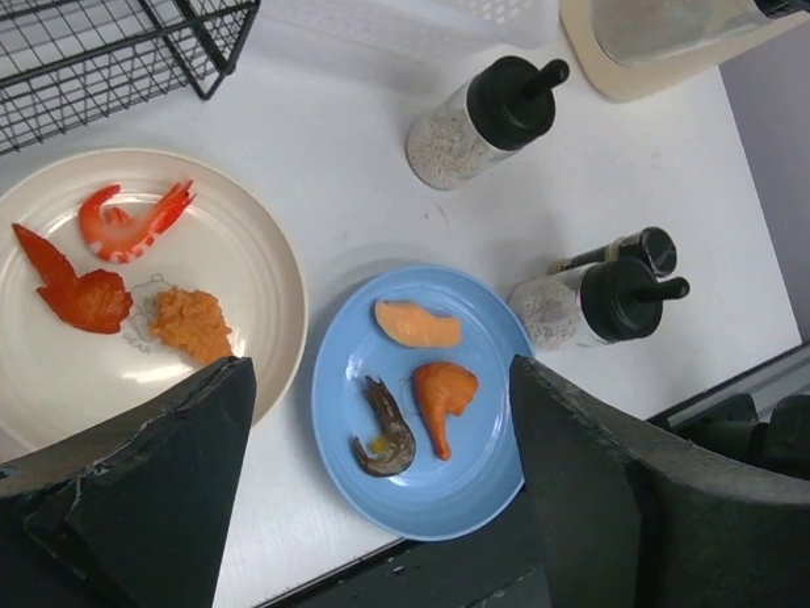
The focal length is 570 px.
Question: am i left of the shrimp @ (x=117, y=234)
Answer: nope

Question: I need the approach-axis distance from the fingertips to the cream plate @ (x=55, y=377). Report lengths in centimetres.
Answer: Approximately 9.3 centimetres.

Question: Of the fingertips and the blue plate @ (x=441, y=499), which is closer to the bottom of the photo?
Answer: The blue plate @ (x=441, y=499) is nearer the bottom of the photo than the fingertips.

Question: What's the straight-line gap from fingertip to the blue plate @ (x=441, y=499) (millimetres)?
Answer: Something like 312 millimetres.

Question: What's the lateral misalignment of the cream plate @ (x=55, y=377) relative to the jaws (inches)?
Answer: About 7.5 inches to the left.

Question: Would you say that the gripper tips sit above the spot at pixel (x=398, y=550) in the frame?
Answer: Yep.

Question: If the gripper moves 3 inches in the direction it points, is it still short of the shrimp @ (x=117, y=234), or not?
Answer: yep

